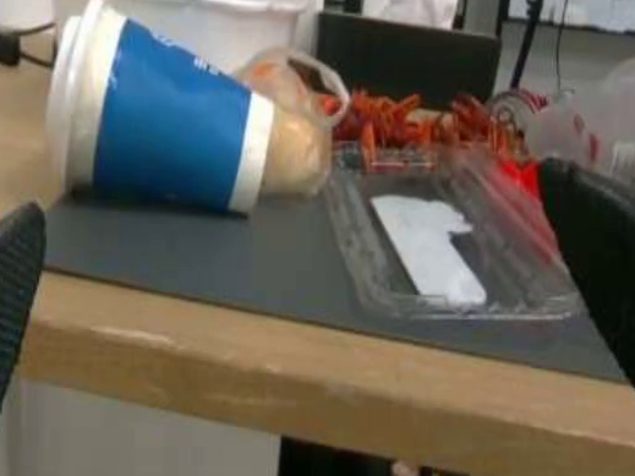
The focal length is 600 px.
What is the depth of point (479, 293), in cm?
29.2
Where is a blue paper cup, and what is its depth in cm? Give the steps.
Location: (149, 122)
Opposite edges: (51, 87), (269, 127)
Size in pixels = sqrt((269 - 51)**2 + (127 - 87)**2) = 222 px
Physical size ~ 12.2 cm
Depth = focal length * physical size / size in pixels = 600 * 12.2 / 222 = 33.0 cm
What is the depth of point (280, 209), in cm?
36.9
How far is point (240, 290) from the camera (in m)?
0.28
